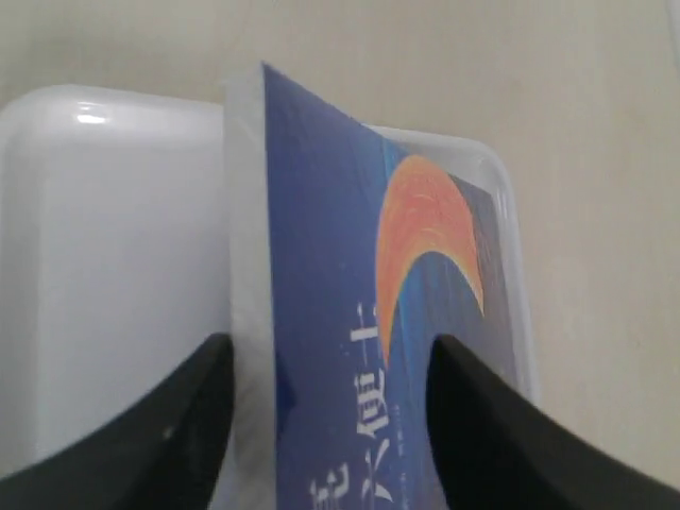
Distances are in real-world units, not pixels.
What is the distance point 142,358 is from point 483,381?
0.464 ft

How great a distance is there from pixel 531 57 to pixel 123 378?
313mm

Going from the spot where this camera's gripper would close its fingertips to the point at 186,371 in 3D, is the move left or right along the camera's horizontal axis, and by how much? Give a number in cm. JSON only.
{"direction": "left", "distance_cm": 2.7}

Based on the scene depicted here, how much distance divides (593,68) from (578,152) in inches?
2.86

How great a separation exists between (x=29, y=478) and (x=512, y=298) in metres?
0.272

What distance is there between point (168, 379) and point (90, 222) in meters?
0.125

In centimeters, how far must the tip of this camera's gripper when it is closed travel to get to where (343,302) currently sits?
1.7

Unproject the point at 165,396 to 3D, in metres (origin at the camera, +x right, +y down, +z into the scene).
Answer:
(-0.028, 0.027, 0.086)

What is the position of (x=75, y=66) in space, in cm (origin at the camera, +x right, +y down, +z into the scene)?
(-10.4, -6.6, 21.0)

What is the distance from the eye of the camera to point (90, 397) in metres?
0.187

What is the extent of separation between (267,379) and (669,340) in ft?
1.206

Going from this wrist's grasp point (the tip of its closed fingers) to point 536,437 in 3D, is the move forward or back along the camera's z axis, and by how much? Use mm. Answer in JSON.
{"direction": "back", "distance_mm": 42}

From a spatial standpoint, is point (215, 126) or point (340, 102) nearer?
point (215, 126)

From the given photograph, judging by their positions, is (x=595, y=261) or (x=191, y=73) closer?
(x=191, y=73)

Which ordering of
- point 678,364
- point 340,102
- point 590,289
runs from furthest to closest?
point 678,364 → point 590,289 → point 340,102

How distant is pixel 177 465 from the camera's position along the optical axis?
7.6cm

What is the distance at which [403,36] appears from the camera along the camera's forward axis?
0.982 feet

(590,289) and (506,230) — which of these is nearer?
(506,230)

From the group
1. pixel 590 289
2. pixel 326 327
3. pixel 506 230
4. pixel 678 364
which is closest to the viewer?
pixel 326 327

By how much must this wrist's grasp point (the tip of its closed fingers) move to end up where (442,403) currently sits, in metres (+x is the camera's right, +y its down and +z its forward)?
(0.022, 0.003, -0.012)

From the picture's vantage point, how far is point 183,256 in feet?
0.679

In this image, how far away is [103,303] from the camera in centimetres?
19.3

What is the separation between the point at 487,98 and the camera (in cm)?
32.5

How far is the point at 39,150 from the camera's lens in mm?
193

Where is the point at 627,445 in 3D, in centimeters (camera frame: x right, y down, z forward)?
(18.1, 13.4, 33.2)

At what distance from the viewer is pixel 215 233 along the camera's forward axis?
0.704ft

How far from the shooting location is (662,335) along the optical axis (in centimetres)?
37.0
